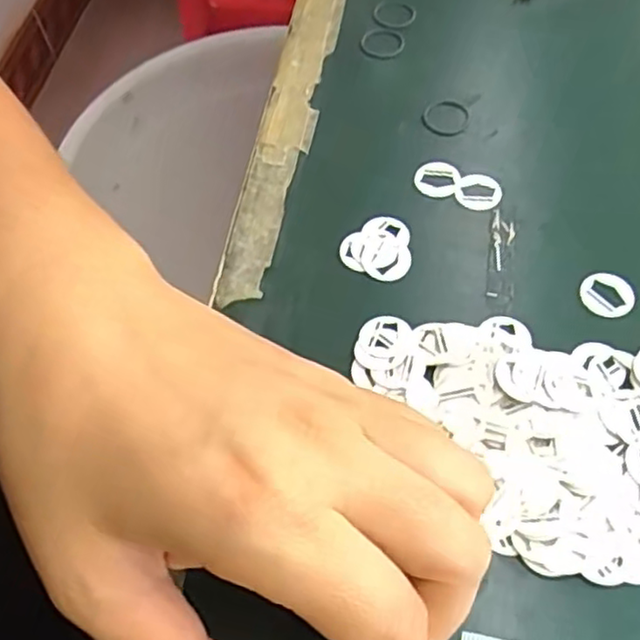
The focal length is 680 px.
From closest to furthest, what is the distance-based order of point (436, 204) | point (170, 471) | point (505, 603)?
point (170, 471)
point (505, 603)
point (436, 204)

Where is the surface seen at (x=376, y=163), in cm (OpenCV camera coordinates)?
(2.4, -6.6, 28.6)

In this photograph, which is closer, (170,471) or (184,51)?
(170,471)

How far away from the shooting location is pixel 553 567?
0.634 feet

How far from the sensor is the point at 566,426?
212mm

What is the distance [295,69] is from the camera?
0.31m

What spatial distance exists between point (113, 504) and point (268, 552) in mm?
36

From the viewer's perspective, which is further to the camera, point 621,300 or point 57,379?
point 621,300

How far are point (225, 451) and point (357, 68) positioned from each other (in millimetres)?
229

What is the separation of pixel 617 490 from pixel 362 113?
0.19 m

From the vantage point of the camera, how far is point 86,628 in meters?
0.16

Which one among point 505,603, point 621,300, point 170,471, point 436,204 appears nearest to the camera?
point 170,471

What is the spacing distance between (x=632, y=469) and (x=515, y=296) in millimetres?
71

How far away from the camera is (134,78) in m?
0.77

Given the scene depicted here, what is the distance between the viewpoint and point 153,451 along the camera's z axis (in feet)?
0.47

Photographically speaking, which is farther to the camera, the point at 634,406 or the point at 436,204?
the point at 436,204

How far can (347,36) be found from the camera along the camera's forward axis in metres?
0.33

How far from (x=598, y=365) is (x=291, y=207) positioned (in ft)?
0.43

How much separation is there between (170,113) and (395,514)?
730 mm

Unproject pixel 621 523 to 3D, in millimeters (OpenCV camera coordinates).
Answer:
(88, 59, 197)

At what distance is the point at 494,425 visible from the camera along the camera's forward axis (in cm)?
21.1

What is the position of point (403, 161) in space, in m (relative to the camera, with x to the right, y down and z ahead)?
(0.035, -0.066, 0.283)

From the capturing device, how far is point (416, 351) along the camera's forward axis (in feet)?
0.77
